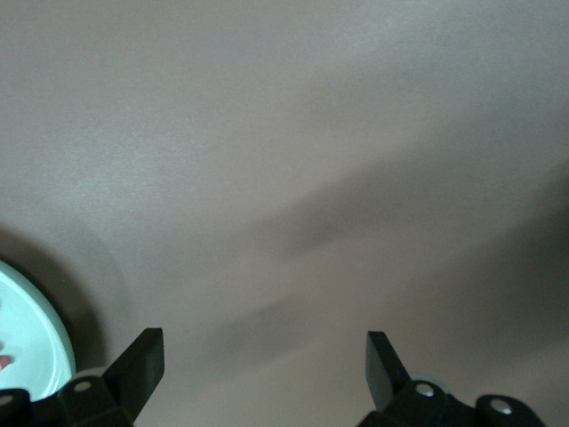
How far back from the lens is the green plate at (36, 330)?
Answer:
As far as I can tell, the green plate at (36, 330) is 25.0 centimeters from the camera.
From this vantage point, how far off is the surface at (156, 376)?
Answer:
The z-distance from the camera to the surface at (156, 376) is 14.3 centimeters.
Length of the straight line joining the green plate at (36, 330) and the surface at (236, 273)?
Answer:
A string stretched from the green plate at (36, 330) to the surface at (236, 273) would measure 15.3 centimeters.
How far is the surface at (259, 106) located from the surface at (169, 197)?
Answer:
Between the surface at (259, 106) and the surface at (169, 197), the distance is 8.5 centimeters.
